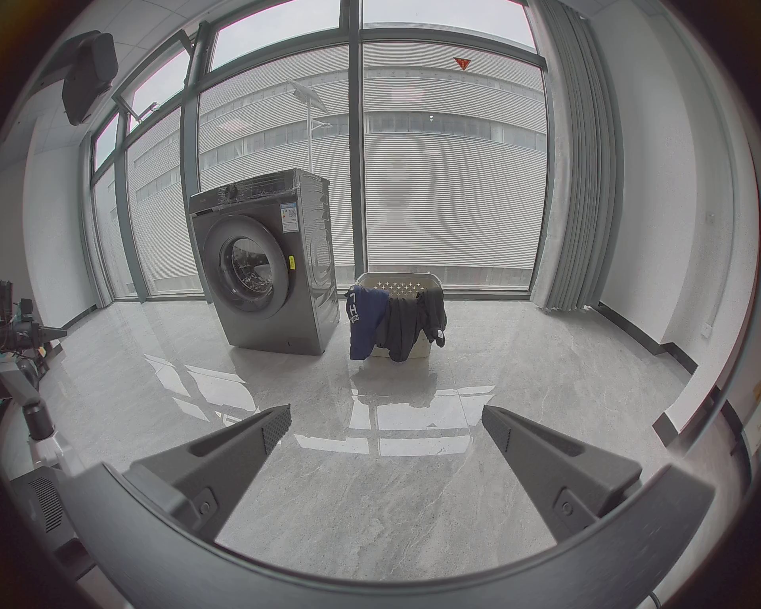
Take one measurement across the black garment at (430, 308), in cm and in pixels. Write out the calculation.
Physical span ≈ 20.8 cm
Opposite edges: (428, 289), (435, 341)
Apparent span = √((435 - 428)² + (341 - 289)²) = 52 px
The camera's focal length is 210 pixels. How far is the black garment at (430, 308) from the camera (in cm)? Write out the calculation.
Depth = focal length × physical span / apparent span = 210 × 20.8 / 52 = 84.0 cm
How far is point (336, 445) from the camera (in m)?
0.58
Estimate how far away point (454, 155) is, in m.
1.21
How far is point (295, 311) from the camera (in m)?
0.88
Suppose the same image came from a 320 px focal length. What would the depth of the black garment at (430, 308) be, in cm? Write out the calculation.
Depth = focal length × physical span / apparent span = 320 × 20.8 / 52 = 128.0 cm
